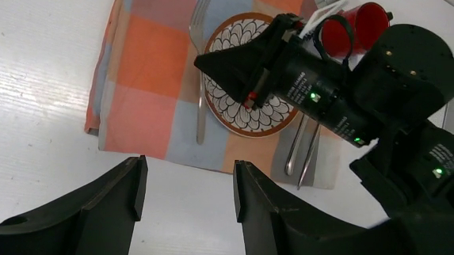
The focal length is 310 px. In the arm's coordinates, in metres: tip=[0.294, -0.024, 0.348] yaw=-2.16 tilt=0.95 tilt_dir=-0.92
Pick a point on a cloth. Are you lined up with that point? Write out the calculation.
Cloth: at (145, 90)
Where the gripper would land, going straight down: (106, 141)
Gap right in the picture ≈ 0.058 m
Gap up in the picture ≈ 0.076 m
Picture right, in the arm's axes = (cos(yaw), sin(yaw)) = (cos(-2.16), sin(-2.16)) = (-0.556, -0.831)
Picture up, in the arm's axes = (-sin(yaw), cos(yaw)) = (0.831, -0.556)
Move = gap right × picture right + gap up × picture up = 0.058 × (-0.556, -0.831) + 0.076 × (0.831, -0.556) = (0.031, -0.090) m
New position = tip + move = (0.294, -0.024) + (0.031, -0.090) = (0.325, -0.114) m
Distance to move = √(0.031² + (-0.090)²) = 0.095 m
Lined up (within 0.02 m)? 0.095 ≥ 0.02, so no
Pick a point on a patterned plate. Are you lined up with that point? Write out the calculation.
Patterned plate: at (262, 122)
Where the gripper would land, going straight down: (106, 141)
Gap right in the picture ≈ 0.263 m
Gap up in the picture ≈ 0.030 m
Picture right, in the arm's axes = (cos(yaw), sin(yaw)) = (cos(-2.16), sin(-2.16)) = (-0.556, -0.831)
Picture up, in the arm's axes = (-sin(yaw), cos(yaw)) = (0.831, -0.556)
Move = gap right × picture right + gap up × picture up = 0.263 × (-0.556, -0.831) + 0.030 × (0.831, -0.556) = (-0.121, -0.235) m
New position = tip + move = (0.294, -0.024) + (-0.121, -0.235) = (0.173, -0.259) m
Distance to move = √((-0.121)² + (-0.235)²) = 0.264 m
Lined up (within 0.02 m)? 0.264 ≥ 0.02, so no
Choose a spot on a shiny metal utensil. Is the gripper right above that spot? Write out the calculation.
Shiny metal utensil: at (196, 28)
Where the gripper would land, going straight down: (106, 141)
Gap right in the picture ≈ 0.138 m
Gap up in the picture ≈ 0.178 m
Picture right, in the arm's axes = (cos(yaw), sin(yaw)) = (cos(-2.16), sin(-2.16)) = (-0.556, -0.831)
Picture up, in the arm's axes = (-sin(yaw), cos(yaw)) = (0.831, -0.556)
Move = gap right × picture right + gap up × picture up = 0.138 × (-0.556, -0.831) + 0.178 × (0.831, -0.556) = (0.071, -0.214) m
New position = tip + move = (0.294, -0.024) + (0.071, -0.214) = (0.365, -0.238) m
Distance to move = √(0.071² + (-0.214)²) = 0.225 m
Lined up (within 0.02 m)? 0.225 ≥ 0.02, so no
